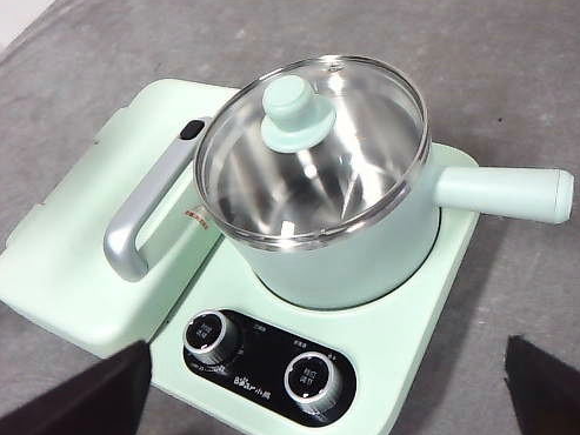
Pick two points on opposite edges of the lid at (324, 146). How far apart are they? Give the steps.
True size ≈ 15.1 cm
Opposite edges: (204, 200), (422, 103)
Size in pixels = √((422 - 204)² + (200 - 103)²) = 239 px
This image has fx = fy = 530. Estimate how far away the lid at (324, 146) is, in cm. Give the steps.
Distance from the camera = focal length × true size / size in pixels = 530 × 15.1 / 239 = 33.5 cm
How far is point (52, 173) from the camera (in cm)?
63.9
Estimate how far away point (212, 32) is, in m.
0.721
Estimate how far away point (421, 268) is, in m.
0.368
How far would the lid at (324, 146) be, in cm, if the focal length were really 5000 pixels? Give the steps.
Distance from the camera = focal length × true size / size in pixels = 5000 × 15.1 / 239 = 315.9 cm
